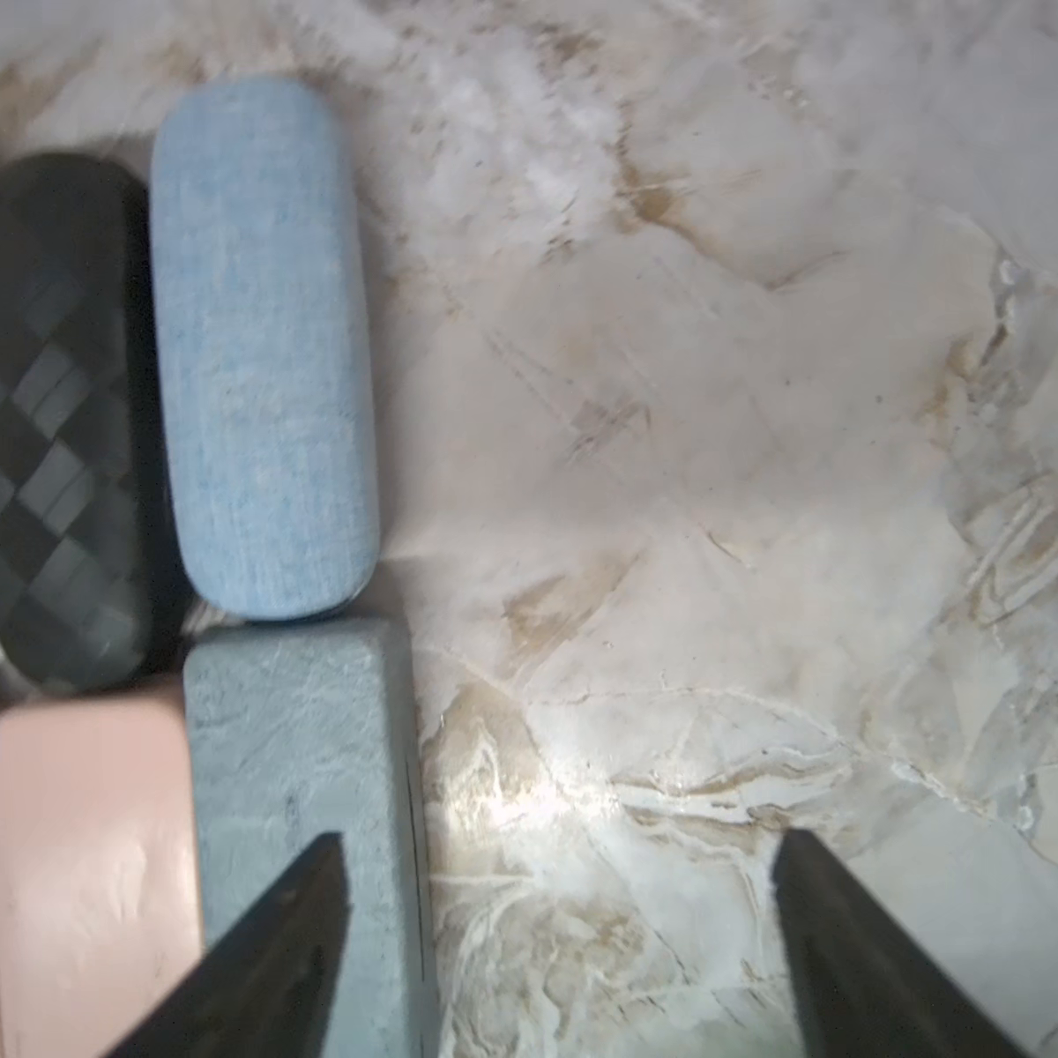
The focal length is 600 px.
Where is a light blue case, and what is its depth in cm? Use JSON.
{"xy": [252, 196], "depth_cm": 17.8}
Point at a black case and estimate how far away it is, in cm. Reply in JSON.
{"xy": [76, 545], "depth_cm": 17.8}
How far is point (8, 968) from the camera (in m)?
0.189
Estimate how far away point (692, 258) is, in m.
0.216
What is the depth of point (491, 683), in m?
0.219
